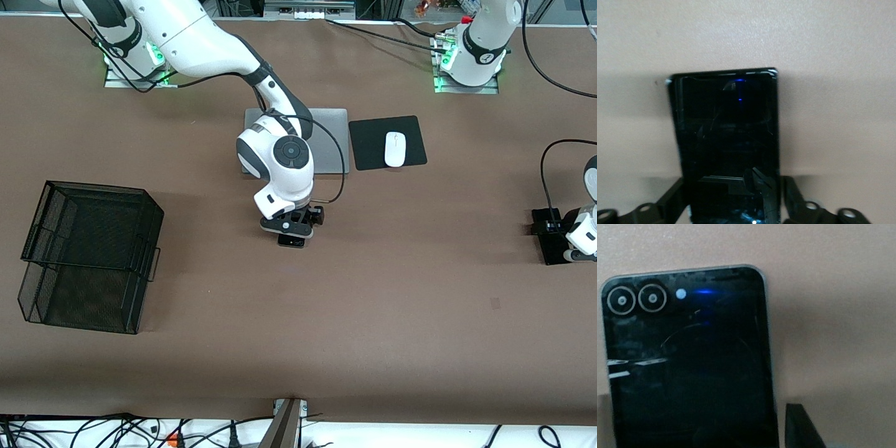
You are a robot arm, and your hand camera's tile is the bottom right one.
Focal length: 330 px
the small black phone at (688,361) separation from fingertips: 3.5 centimetres
